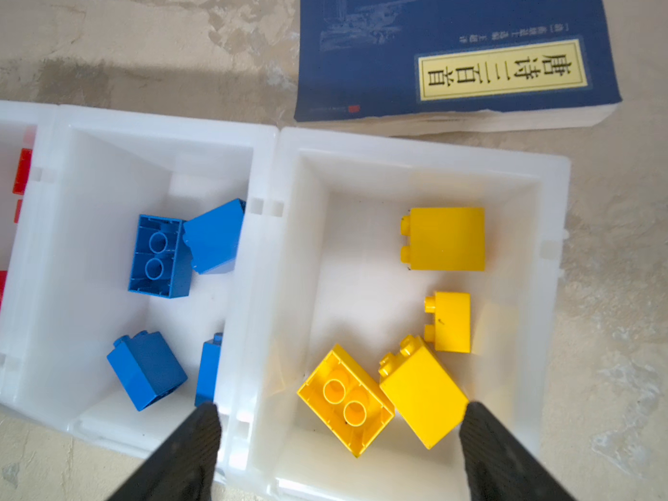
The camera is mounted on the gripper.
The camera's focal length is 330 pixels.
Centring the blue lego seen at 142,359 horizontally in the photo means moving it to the right.
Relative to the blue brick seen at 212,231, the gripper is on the right.
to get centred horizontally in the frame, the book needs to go left.
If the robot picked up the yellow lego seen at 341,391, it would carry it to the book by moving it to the right in the frame.
